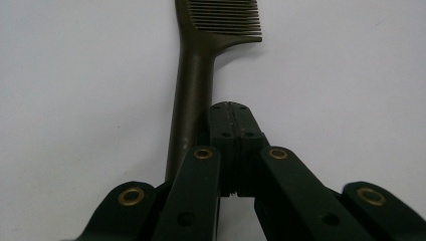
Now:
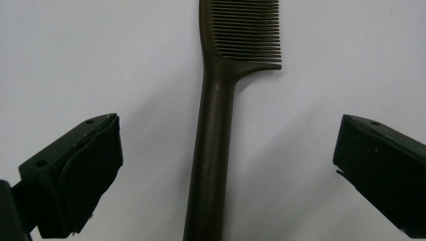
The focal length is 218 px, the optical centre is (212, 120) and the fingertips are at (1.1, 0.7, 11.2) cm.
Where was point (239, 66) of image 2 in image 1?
[219, 40]
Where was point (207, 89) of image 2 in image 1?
[185, 59]
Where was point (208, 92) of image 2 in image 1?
[186, 62]
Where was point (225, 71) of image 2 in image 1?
[204, 44]
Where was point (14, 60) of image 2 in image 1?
out of view
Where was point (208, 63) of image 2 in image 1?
[185, 36]
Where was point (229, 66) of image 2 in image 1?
[208, 39]
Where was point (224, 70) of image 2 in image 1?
[203, 43]
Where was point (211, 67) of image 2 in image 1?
[189, 40]
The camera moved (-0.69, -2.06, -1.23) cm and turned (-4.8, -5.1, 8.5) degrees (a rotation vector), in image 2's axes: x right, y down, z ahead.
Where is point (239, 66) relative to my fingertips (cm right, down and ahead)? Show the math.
Match in image 1: (219, 40)
Lens distortion: small
Without the rotation = (219, 40) rotated by (4.8, 5.1, -8.5) degrees = (225, 17)
Parallax in y = 17 − 66 = -49 px
Pixels from centre = 17 − 120 = -103 px
Depth = (focal length × move down − pixels from centre × move ahead) / parallax = (218 × (-2.06) − (-103) × (-1.23)) / (-49) = (-449.08 − 126.69) / (-49) = -575.77 / (-49) = 11.8 cm
Right of the camera = (x − centre x) × depth / focal length = (239 − 212) × 11.8 / 218 = 1.5 cm
Down from the camera = (y − centre y) × depth / focal length = (66 − 120) × 11.8 / 218 = -2.9 cm
From the fingertips = (right, down, depth) − fingertips = (1.5, -2.9, 11.8) − (1.1, 0.7, 11.2) = (0.4, -3.6, 0.6) cm
Is that point where the fingertips would close? no
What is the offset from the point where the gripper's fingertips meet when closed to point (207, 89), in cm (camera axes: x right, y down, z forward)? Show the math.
Match in image 1: (185, 59)
Lens distortion: small
Without the rotation = (185, 59) rotated by (4.8, 5.1, -8.5) degrees = (194, 43)
Parallax in y = 43 − 89 = -46 px
Pixels from centre = 43 − 120 = -77 px
Depth = (focal length × move down − pixels from centre × move ahead) / parallax = (218 × (-2.06) − (-77) × (-1.23)) / (-46) = (-449.08 − 94.71) / (-46) = -543.79 / (-46) = 11.8 cm
Right of the camera = (x − centre x) × depth / focal length = (207 − 212) × 11.8 / 218 = -0.3 cm
Down from the camera = (y − centre y) × depth / focal length = (89 − 120) × 11.8 / 218 = -1.7 cm
From the fingertips = (right, down, depth) − fingertips = (-0.3, -1.7, 11.8) − (1.1, 0.7, 11.2) = (-1.4, -2.4, 0.6) cm
Is that point where the fingertips would close? no
